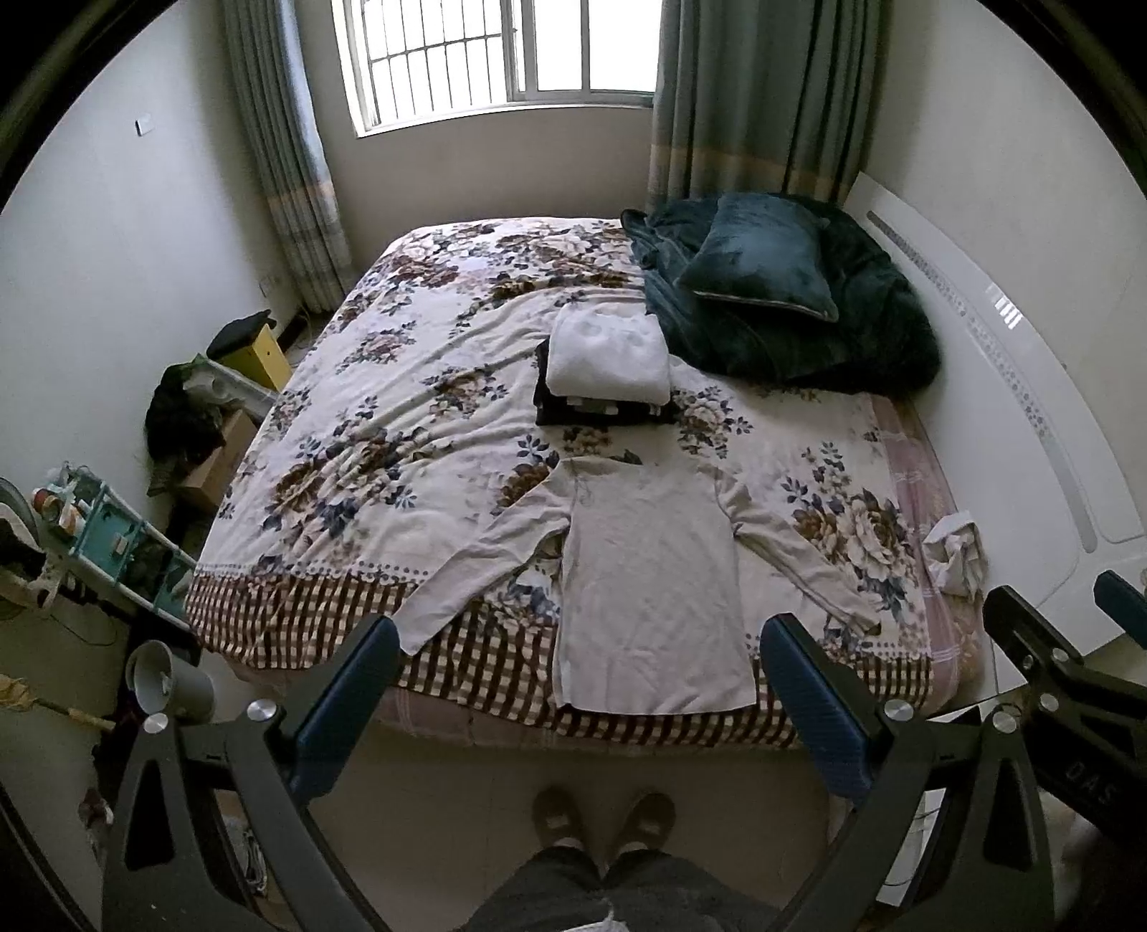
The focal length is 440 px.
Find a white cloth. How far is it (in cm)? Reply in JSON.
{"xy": [607, 350], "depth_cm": 83.2}
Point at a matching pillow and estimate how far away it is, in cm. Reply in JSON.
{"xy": [758, 254], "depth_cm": 88.2}
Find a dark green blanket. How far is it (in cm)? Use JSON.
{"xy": [882, 348], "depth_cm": 85.8}
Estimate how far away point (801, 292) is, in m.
0.815
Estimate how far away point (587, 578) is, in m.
0.700
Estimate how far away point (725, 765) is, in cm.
86.7
